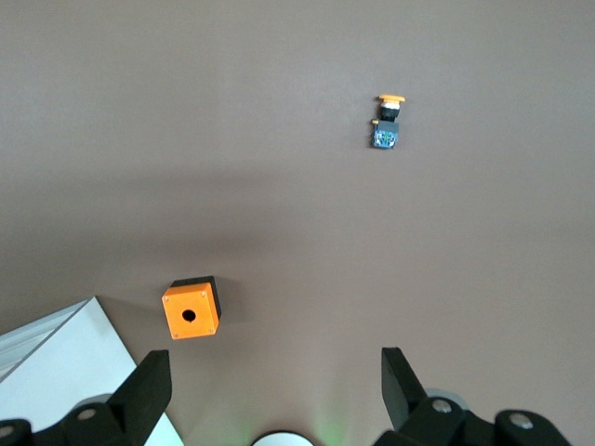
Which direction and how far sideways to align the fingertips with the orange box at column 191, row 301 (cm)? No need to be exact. Left 16 cm.
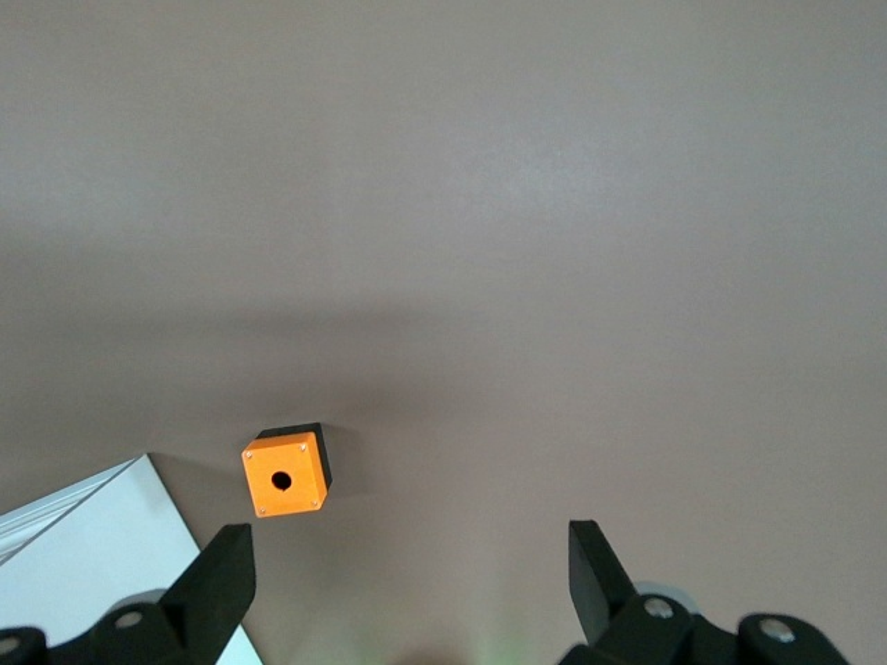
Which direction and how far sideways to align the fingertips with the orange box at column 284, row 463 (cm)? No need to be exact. Left 16 cm.
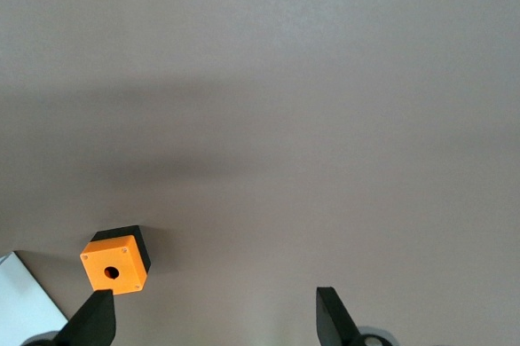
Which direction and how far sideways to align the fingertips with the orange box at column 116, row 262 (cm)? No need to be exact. Left 16 cm.
